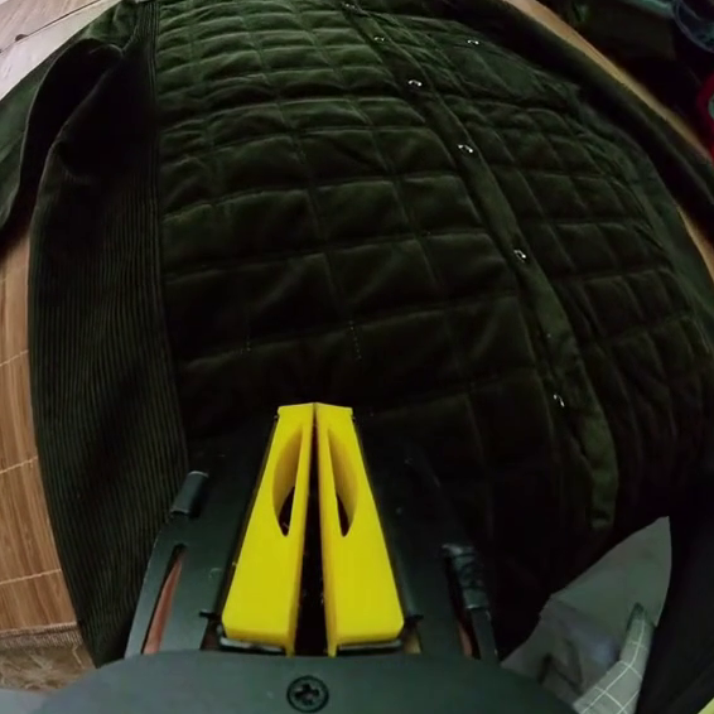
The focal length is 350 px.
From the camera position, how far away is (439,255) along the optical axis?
0.197m

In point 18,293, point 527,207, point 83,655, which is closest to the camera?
point 83,655

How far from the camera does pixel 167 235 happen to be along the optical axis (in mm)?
174

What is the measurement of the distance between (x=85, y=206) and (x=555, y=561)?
350 mm

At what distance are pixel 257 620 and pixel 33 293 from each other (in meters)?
0.202

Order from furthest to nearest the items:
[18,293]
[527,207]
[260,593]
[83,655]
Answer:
[527,207] > [18,293] > [83,655] > [260,593]

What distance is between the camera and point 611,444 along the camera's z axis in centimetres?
18.9

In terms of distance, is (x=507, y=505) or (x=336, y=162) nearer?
(x=507, y=505)

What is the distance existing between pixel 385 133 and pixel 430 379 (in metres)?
0.170

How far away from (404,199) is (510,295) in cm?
8.2

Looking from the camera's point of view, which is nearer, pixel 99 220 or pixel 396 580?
pixel 396 580

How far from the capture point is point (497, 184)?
22.5cm

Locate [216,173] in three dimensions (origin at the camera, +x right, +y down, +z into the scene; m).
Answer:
(-0.080, -0.113, 0.190)

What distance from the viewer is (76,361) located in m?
0.142

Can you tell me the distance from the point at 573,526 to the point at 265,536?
19.0 cm

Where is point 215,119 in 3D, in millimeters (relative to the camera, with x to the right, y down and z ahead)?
(-89, -168, 205)

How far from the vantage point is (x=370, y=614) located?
0.057 m

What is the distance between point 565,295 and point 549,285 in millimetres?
14

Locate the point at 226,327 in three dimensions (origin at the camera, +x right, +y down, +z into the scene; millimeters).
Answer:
(-63, -16, 165)

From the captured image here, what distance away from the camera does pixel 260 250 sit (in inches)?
7.04

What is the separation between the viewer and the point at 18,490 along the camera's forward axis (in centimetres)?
13.0

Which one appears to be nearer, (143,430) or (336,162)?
(143,430)

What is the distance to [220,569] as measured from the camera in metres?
0.060
